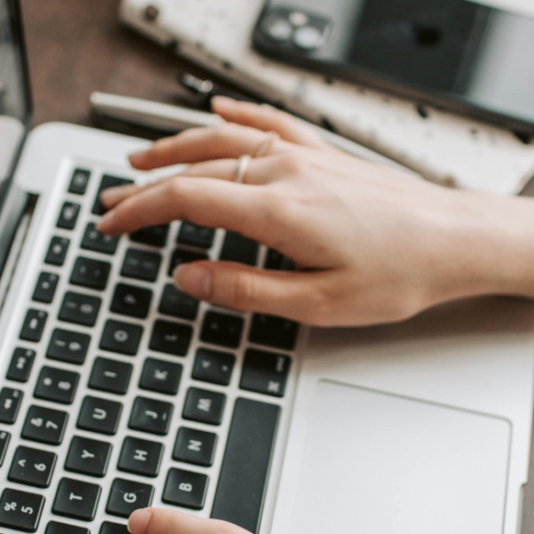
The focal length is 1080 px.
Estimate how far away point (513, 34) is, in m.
0.53
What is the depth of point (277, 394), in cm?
44.7
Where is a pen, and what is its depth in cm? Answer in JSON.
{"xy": [206, 119], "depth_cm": 51.4}
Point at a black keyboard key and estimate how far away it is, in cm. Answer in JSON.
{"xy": [245, 468], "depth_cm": 42.8}
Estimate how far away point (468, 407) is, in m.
0.45
